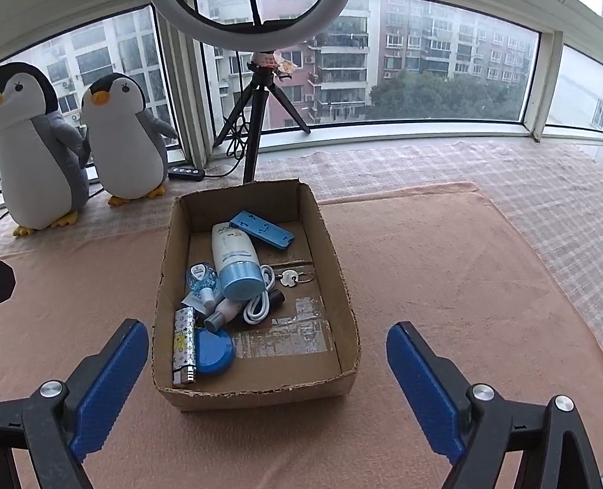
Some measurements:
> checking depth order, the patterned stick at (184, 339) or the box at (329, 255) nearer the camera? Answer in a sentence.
The patterned stick sits closer.
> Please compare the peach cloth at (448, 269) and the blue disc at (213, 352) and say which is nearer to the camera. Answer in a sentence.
I'd say the blue disc.
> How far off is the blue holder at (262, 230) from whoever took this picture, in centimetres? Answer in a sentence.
The blue holder at (262, 230) sits about 39.4 centimetres away.
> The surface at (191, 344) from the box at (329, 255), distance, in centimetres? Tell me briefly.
Just about 16.0 centimetres.
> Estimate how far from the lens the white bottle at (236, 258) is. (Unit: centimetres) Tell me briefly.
Roughly 32.5 centimetres.
